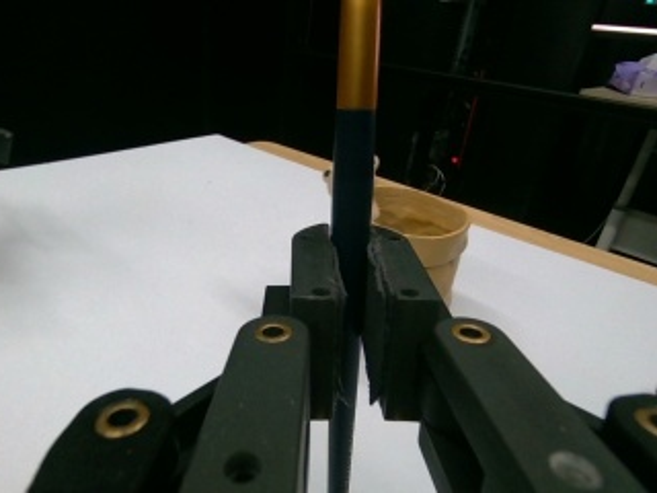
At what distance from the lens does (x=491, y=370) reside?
0.191 ft

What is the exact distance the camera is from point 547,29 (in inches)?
58.08

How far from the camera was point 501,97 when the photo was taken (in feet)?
3.523

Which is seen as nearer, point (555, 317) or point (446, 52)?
point (555, 317)

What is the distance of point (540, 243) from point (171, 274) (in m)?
0.373

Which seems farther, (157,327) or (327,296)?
(157,327)

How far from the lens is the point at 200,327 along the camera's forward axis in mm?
271

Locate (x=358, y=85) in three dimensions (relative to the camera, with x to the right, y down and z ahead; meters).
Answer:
(0.005, -0.029, 0.081)

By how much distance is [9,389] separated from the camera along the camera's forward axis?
21.5 centimetres

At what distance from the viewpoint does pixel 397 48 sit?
1511 millimetres

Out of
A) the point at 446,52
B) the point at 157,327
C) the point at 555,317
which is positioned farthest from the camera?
the point at 446,52

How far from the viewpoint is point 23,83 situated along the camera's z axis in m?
1.000

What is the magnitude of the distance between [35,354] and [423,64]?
5.656 ft

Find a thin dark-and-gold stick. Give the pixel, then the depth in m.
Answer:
[352, 155], 0.085 m

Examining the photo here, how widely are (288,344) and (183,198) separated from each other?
41.6 cm

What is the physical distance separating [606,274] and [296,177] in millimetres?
328

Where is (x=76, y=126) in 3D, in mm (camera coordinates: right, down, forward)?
(-655, -313, 1127)

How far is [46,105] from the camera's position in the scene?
1053 millimetres
